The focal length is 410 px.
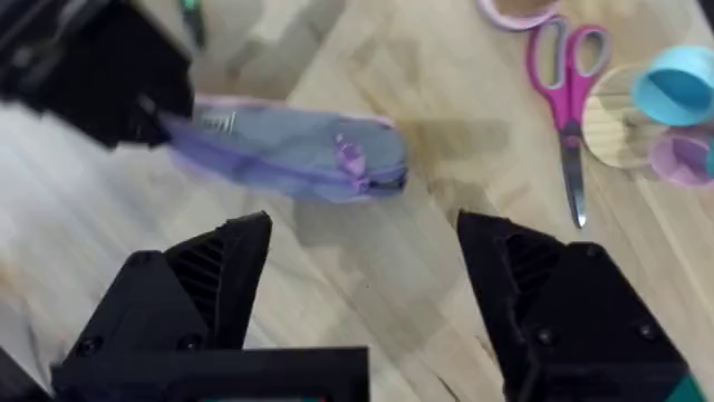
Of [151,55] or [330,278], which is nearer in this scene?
[151,55]

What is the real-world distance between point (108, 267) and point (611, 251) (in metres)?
0.52

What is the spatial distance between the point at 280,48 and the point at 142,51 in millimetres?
144

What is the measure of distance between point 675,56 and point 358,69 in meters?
0.25

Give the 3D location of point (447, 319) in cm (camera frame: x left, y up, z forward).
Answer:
(-9.3, -13.5, 44.1)

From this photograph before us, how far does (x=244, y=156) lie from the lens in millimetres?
297

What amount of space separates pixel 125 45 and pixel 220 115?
0.10 meters

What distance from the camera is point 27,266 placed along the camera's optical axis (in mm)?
404

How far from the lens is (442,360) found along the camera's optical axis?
17.73 inches

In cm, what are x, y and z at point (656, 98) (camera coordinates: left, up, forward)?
(-24.2, 7.9, 33.5)

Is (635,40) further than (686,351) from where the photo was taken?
No

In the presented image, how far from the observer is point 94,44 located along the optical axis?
229 millimetres

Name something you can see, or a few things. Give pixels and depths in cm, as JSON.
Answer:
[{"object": "teal roll", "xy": [677, 94], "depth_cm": 32.3}, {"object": "bag", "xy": [279, 151], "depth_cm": 29.9}]

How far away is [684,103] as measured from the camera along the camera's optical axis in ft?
1.06

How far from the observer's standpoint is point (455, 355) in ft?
1.48

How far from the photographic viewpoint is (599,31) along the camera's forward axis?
15.13 inches

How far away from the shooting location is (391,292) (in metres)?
0.43
